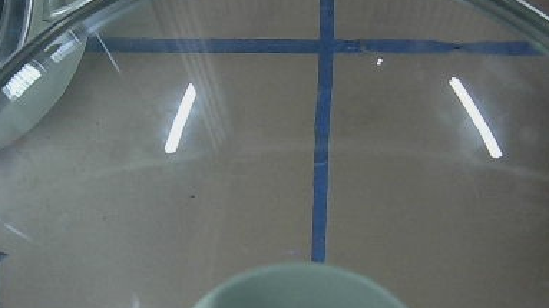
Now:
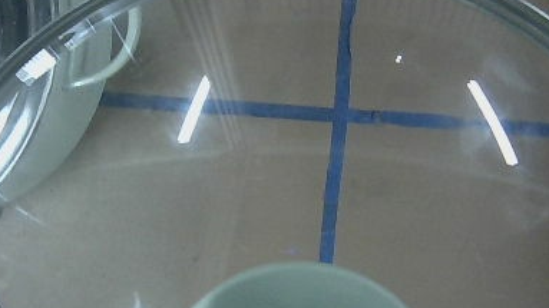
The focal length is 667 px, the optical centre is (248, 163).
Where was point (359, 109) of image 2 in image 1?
[344, 40]
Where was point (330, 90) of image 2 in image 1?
[314, 22]
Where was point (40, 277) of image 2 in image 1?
[38, 217]
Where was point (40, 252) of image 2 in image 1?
[36, 193]
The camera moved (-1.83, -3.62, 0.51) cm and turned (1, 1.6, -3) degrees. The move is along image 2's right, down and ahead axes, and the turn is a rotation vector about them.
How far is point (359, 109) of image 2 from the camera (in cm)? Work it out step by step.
In image 1: (344, 40)
Lens distortion: small
Corrected for the turn = (344, 40) rotated by (-1, -1.6, 3) degrees = (331, 57)
Disparity in y = 57 − 109 = -52 px
Pixels from centre = 57 − 163 = -106 px
Depth = (focal length × move down − pixels from centre × move ahead) ÷ disparity = (667 × (-3.62) − (-106) × 0.51) ÷ (-52) = (-2414.54 − (-54.06)) ÷ (-52) = -2360.48 ÷ (-52) = 45.4 cm
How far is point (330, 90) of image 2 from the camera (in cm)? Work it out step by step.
In image 1: (314, 22)
Lens distortion: small
Corrected for the turn = (314, 22) rotated by (-1, -1.6, 3) degrees = (302, 38)
Disparity in y = 38 − 90 = -52 px
Pixels from centre = 38 − 163 = -125 px
Depth = (focal length × move down − pixels from centre × move ahead) ÷ disparity = (667 × (-3.62) − (-125) × 0.51) ÷ (-52) = (-2414.54 − (-63.75)) ÷ (-52) = -2350.79 ÷ (-52) = 45.2 cm
